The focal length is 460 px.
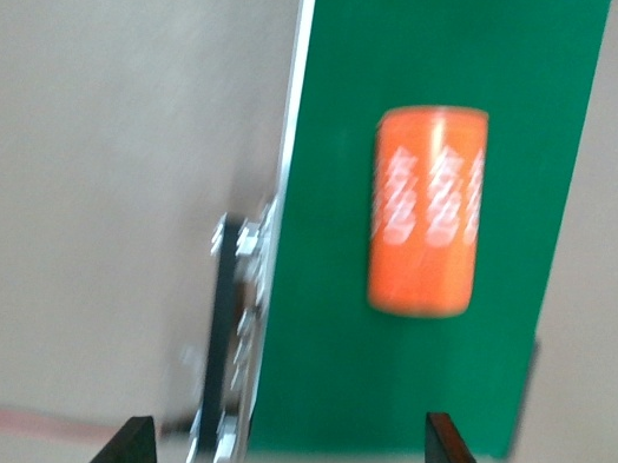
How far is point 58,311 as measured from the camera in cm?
26.8

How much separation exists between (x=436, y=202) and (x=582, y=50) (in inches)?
4.41

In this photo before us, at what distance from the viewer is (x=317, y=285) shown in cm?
21.9

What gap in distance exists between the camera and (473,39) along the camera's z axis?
0.217 m

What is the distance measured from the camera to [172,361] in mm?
283

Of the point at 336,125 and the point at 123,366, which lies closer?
the point at 336,125

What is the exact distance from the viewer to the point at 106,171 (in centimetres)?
26.4

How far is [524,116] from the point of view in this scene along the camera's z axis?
0.224 meters

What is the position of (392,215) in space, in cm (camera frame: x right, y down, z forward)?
(3.8, -0.7, 21.0)

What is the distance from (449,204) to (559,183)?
73mm

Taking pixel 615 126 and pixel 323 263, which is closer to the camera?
pixel 323 263

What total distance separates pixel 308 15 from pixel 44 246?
192 millimetres

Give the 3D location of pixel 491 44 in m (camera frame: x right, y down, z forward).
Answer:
(0.087, -0.089, 0.218)

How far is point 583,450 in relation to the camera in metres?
0.346

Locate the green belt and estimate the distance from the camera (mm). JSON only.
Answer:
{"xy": [330, 317], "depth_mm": 222}

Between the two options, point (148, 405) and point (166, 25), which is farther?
point (148, 405)

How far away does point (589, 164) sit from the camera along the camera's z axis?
31.8 centimetres

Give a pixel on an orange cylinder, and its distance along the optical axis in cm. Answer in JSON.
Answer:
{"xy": [429, 225], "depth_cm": 20.2}
